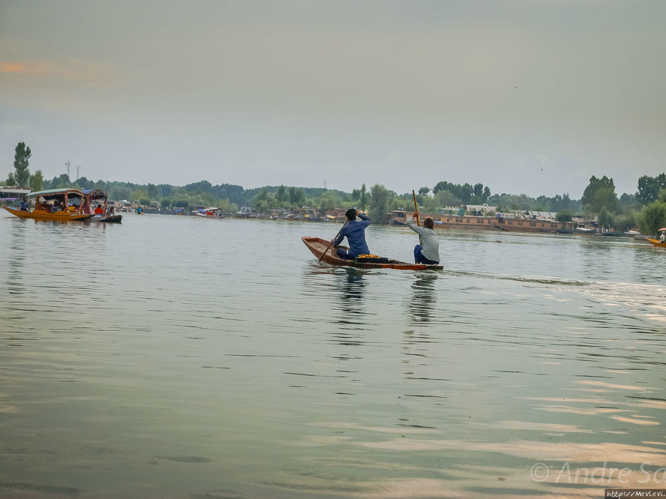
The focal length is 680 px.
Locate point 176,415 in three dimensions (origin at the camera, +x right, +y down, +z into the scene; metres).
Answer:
(-1.38, 1.47, 6.02)

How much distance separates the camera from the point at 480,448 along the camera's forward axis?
5.47m

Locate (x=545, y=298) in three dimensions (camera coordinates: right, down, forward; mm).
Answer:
(5626, 1298, 17937)

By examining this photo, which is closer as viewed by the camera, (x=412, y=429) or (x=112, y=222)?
(x=412, y=429)

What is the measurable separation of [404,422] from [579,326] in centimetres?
807

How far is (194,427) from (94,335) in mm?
4638

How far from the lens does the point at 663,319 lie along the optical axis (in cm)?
1470

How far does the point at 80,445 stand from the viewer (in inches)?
203

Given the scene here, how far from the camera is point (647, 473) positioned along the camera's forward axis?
16.5 feet

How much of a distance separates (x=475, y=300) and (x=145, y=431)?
1234 cm

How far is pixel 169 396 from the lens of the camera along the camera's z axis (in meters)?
6.62

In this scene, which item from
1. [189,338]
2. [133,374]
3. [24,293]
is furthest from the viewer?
[24,293]

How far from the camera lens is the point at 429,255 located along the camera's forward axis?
2261 cm

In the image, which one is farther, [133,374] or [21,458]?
[133,374]

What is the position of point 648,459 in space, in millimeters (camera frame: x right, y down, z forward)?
(2481, 1656, 5318)

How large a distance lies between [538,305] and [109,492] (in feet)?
44.5

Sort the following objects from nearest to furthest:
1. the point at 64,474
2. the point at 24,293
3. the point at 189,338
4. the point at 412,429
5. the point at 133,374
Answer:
1. the point at 64,474
2. the point at 412,429
3. the point at 133,374
4. the point at 189,338
5. the point at 24,293

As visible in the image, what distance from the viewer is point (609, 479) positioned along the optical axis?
4.86 m

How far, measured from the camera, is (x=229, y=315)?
12.4 meters

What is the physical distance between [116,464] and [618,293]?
60.8ft

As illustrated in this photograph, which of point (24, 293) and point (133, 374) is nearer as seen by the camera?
point (133, 374)

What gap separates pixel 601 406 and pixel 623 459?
1.70 meters

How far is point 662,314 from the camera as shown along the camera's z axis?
51.7 ft
